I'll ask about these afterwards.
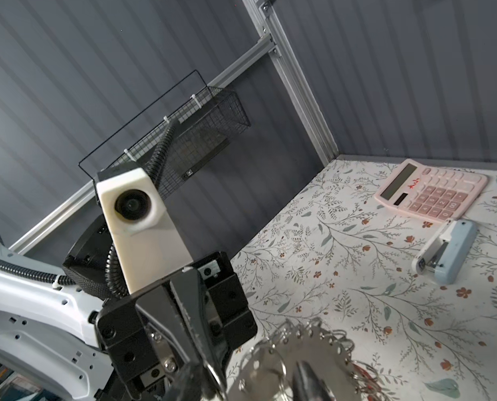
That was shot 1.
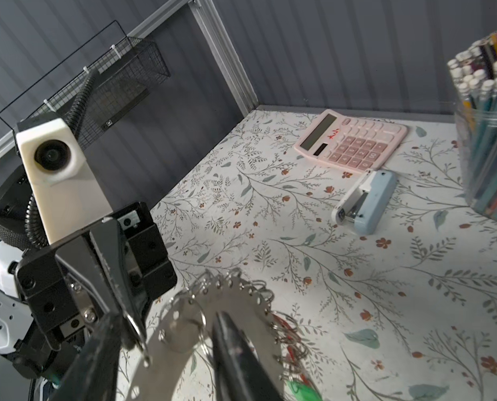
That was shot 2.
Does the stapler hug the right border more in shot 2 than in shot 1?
no

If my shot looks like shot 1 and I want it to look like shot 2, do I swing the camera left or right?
right

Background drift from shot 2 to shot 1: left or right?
right

